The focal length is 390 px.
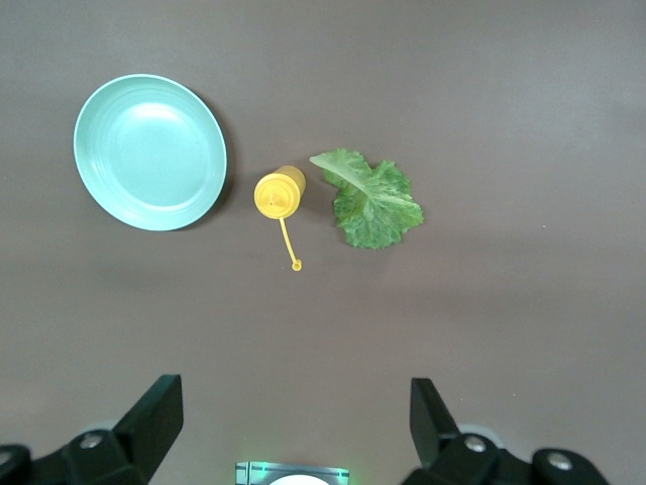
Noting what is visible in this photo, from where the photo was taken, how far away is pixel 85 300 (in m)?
0.589

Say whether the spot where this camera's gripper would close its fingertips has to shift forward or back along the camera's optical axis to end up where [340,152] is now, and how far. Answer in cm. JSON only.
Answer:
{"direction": "forward", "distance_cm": 34.9}

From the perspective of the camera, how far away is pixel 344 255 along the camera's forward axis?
0.568m

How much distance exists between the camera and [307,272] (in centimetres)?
57.5

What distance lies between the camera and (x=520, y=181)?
0.536m

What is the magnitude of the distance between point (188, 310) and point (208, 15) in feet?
1.332

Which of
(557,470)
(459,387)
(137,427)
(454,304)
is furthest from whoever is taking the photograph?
(459,387)

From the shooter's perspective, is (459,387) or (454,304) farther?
(459,387)

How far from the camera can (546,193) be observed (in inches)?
21.27

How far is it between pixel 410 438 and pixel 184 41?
685 millimetres

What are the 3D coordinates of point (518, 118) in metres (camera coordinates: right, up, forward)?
(0.256, 0.166, 0.514)

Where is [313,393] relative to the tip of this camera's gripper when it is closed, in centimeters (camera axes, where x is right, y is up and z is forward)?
(-0.9, -18.2, 46.7)

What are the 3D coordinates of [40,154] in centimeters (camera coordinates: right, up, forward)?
(-39.0, 12.4, 53.1)

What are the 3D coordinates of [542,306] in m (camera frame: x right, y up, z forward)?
(0.328, -0.094, 0.586)

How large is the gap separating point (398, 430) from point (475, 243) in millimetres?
340

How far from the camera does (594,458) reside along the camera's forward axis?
0.660 m

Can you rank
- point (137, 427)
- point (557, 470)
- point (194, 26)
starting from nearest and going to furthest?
point (557, 470) → point (137, 427) → point (194, 26)

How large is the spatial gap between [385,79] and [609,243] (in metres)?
0.398

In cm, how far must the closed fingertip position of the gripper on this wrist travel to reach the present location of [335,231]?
40.3

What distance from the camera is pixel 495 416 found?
640 millimetres

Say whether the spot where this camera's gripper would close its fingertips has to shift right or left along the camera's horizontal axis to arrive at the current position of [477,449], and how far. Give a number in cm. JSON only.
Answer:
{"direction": "right", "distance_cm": 5.0}

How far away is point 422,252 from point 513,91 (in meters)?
0.242

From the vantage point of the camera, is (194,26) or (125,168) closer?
(194,26)

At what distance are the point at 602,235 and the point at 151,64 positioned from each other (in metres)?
0.661

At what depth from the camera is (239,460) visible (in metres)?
0.669

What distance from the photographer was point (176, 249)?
0.567 metres

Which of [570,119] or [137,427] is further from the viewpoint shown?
[570,119]
